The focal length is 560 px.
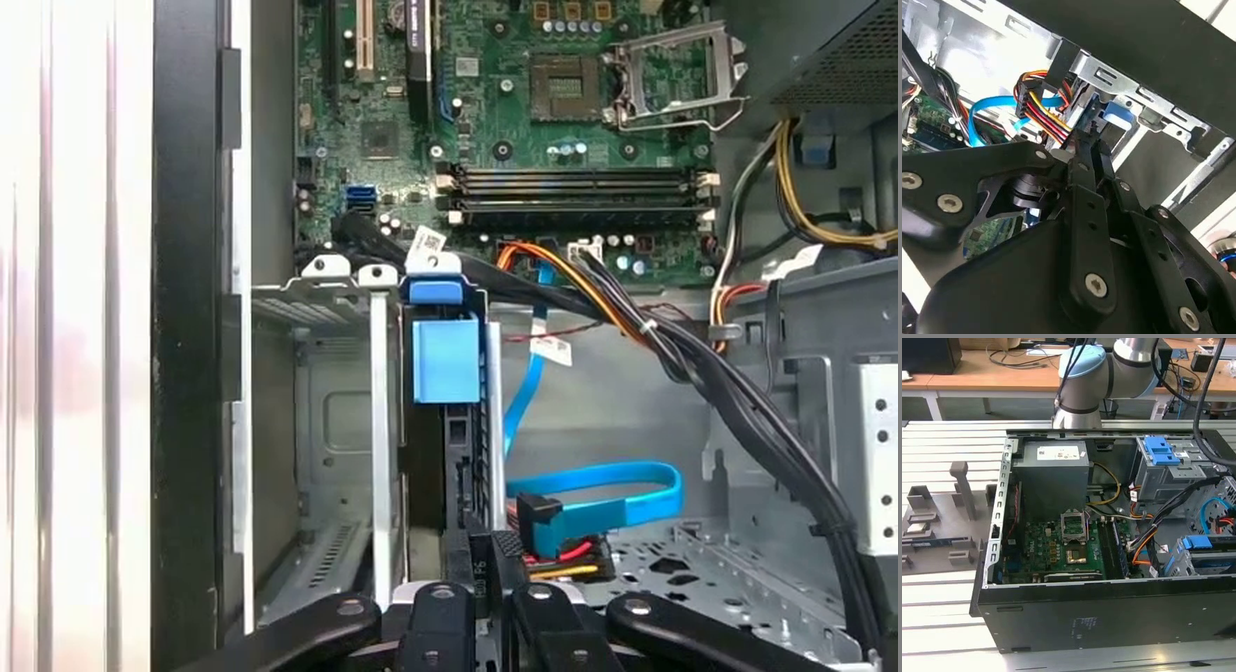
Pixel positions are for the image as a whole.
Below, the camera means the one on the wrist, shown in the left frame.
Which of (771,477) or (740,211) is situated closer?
(771,477)

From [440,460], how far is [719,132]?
0.926ft

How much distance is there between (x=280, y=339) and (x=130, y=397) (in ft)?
0.370

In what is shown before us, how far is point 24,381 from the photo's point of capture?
1.073 ft

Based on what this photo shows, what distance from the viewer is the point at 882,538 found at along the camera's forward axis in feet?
0.568

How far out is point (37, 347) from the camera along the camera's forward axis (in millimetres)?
328

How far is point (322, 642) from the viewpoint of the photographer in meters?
0.097

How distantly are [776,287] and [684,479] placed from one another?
134 mm

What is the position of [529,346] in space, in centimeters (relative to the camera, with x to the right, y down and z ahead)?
(4.1, 0.1, 27.3)

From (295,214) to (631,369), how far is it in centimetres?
21.9

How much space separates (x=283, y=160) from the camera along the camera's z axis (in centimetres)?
28.5

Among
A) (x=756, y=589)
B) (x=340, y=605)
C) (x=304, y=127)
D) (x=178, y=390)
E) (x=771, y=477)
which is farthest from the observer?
(x=304, y=127)

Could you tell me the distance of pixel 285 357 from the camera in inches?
12.02

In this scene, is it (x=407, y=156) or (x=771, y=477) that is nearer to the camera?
(x=771, y=477)

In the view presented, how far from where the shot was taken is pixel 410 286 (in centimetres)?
18.0

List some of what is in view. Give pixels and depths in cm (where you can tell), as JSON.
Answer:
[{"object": "flat blue cable", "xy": [607, 519]}, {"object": "disk", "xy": [446, 408], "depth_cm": 18.0}, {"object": "circuit board", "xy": [563, 111], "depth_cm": 32.4}, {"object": "drive cage", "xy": [330, 419], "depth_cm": 32.8}]

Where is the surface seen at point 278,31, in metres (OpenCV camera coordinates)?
(-0.087, -0.162, 0.284)

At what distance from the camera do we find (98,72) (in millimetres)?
338
